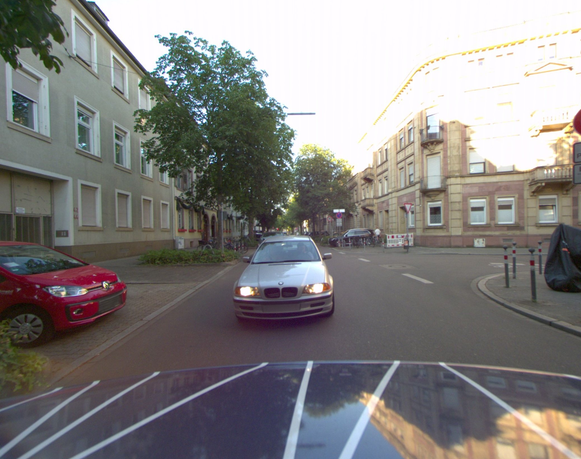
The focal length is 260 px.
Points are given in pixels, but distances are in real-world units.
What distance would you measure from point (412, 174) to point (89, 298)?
880 inches

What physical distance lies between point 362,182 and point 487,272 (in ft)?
88.7

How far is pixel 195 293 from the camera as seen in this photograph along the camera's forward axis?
7.43 m

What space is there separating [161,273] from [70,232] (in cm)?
450

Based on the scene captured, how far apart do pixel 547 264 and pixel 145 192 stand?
19.8 m

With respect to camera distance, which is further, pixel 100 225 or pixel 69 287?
pixel 100 225

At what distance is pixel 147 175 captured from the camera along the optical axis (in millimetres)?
18454

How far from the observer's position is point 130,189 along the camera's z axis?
16116mm

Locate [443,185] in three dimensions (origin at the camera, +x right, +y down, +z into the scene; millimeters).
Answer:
(11193, -3143, 17667)

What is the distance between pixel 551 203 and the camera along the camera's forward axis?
15.3m

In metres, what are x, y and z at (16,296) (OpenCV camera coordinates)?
(-3.68, 0.92, 3.80)

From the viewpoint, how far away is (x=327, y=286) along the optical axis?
432 cm

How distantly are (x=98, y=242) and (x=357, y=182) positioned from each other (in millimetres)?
31293

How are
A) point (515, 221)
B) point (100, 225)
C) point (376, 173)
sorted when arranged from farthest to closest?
point (376, 173), point (515, 221), point (100, 225)

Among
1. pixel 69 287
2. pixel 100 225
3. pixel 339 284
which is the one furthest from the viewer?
pixel 100 225

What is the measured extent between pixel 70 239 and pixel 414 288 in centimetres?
1380

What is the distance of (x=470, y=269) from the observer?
31.7 ft

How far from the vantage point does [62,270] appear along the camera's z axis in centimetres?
515

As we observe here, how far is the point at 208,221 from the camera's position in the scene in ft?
105

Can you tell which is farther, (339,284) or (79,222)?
(79,222)

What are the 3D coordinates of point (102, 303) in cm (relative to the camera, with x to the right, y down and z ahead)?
(-306, 122, 450)

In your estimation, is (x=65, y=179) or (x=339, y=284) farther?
(x=65, y=179)

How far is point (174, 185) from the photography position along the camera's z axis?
22.2 m
